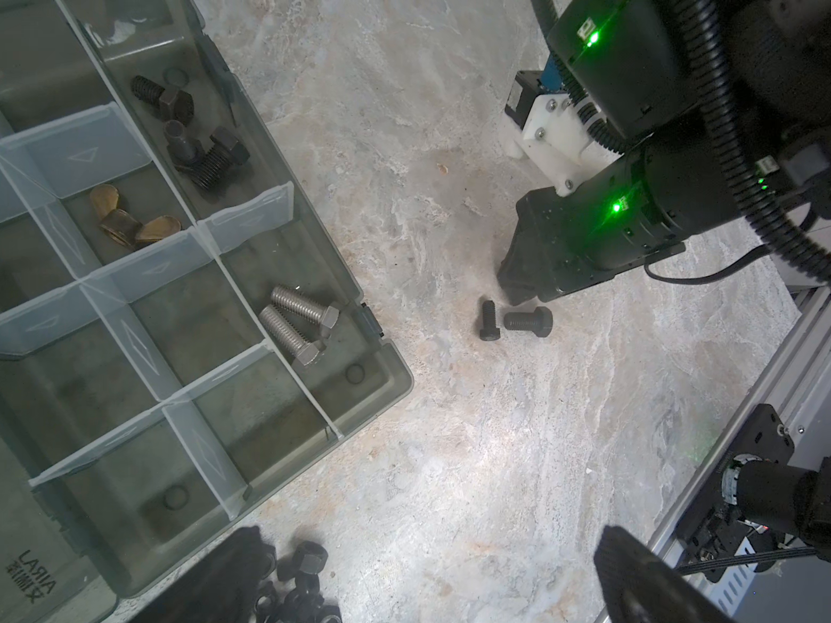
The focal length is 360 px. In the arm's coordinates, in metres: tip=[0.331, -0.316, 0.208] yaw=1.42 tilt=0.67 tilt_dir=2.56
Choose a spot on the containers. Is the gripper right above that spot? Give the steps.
Containers: pixel (394, 365)
Spot straight below the gripper: (345, 442)
Error right in the picture ≈ 0.030 m
Error up in the picture ≈ 0.054 m
Picture right, in the arm's axes = (cos(yaw), sin(yaw)) = (cos(1.42), sin(1.42)) = (0.150, 0.989)
Picture up, in the arm's axes = (-sin(yaw), cos(yaw)) = (-0.989, 0.150)
Move = error right · picture right + error up · picture up = 0.030 · (0.150, 0.989) + 0.054 · (-0.989, 0.150) = (-0.049, 0.038) m
New position = tip + move = (0.331, -0.316) + (-0.049, 0.038) = (0.282, -0.278) m
Distance to move = √((-0.049)² + 0.038²) = 0.062 m
Lined up (within 0.02 m)? 0.062 ≥ 0.02, so no
